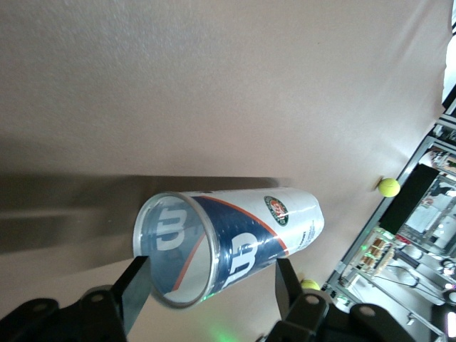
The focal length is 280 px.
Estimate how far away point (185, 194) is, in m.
0.174
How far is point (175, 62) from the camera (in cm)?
15.4
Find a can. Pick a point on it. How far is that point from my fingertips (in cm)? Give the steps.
Where the fingertips would meet: at (212, 278), depth ≈ 16.4 cm
Can: at (231, 231), depth ≈ 16.7 cm
Ahead = object depth - fingertip depth = 16.7 - 16.4 = 0.3 cm
Right of the fingertips ≈ 1.1 cm
Down from the fingertips ≈ -2.7 cm
Distance = sqrt(ahead^2 + right^2 + down^2) = sqrt(0.3^2 + 1.1^2 + (-2.7)^2) = 2.9 cm
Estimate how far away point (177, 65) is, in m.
0.157
